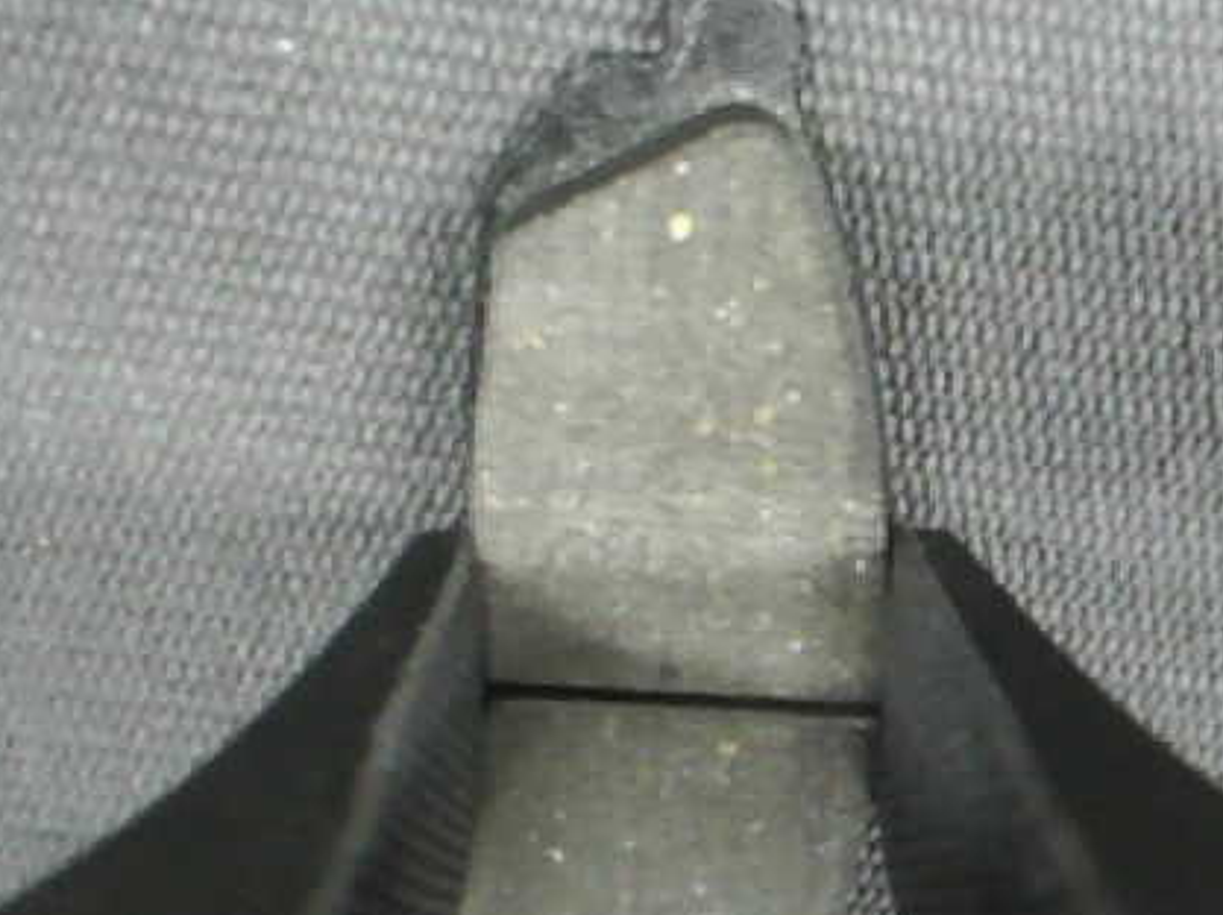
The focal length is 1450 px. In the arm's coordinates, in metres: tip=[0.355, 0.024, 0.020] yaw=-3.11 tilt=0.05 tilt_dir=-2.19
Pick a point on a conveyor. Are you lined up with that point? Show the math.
Conveyor: at (95, 63)
Going straight down, the gripper lands at: (681, 640)
Offset right in the image ≈ -0.050 m
Offset up in the image ≈ 0.044 m
Image right, in the arm's axes = (cos(yaw), sin(yaw)) = (cos(-3.11), sin(-3.11)) = (-1.000, -0.032)
Image up, in the arm's axes = (-sin(yaw), cos(yaw)) = (0.032, -1.000)
Move = offset right × image right + offset up × image up = -0.050 × (-1.000, -0.032) + 0.044 × (0.032, -1.000) = (0.051, -0.042) m
Goal = tip + move = (0.355, 0.024) + (0.051, -0.042) = (0.406, -0.018) m
Distance to move = √(0.051² + (-0.042)²) = 0.066 m
Lined up (within 0.02 m)? 0.066 ≥ 0.02, so no
